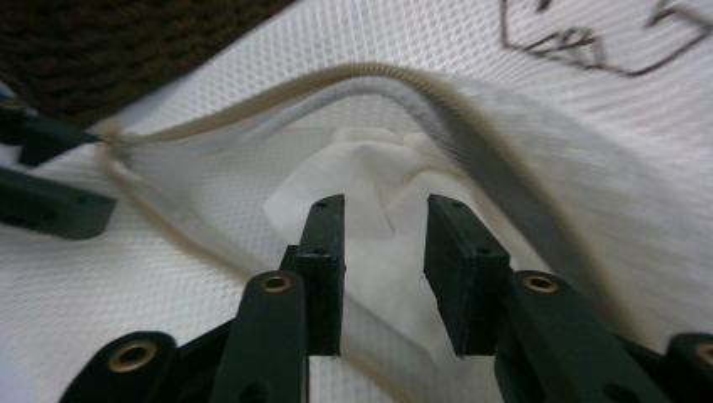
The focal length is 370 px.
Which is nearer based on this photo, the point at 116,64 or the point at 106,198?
the point at 106,198

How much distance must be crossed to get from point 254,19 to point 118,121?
120mm

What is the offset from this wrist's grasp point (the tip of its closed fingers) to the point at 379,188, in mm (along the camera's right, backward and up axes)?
(2, -60, 15)

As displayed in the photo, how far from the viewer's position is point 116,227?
0.520 ft

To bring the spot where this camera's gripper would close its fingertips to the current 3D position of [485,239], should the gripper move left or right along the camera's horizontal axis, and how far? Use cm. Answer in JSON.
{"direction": "right", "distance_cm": 2.0}

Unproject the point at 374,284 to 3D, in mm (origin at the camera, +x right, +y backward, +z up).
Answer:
(8, -149, -33)

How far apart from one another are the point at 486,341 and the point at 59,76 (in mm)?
235

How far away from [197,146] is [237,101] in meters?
0.031

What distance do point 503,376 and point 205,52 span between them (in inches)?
10.19

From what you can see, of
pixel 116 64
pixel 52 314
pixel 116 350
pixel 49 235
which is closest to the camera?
pixel 116 350

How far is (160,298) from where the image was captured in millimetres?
140

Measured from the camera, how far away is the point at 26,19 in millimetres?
170

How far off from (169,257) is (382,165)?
10.4 centimetres

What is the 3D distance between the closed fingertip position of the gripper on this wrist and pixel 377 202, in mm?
58

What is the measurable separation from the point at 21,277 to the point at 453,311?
169mm

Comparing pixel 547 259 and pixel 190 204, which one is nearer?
pixel 547 259

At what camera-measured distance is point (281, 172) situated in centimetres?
18.6

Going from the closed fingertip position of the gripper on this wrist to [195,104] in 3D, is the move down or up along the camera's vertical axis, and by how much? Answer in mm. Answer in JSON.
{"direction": "up", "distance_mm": 54}

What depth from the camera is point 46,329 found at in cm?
12.4

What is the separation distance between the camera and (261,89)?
17.0 centimetres

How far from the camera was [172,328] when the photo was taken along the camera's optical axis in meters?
0.129

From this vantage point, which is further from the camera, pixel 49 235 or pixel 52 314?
pixel 49 235

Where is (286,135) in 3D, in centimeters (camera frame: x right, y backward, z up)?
(-3.5, -19.0, 3.5)

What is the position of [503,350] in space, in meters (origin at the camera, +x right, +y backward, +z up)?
(0.030, -0.073, -0.030)

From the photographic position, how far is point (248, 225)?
6.90 inches

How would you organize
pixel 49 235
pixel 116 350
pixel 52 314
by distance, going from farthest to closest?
pixel 49 235 → pixel 52 314 → pixel 116 350

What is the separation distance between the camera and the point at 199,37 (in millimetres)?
238
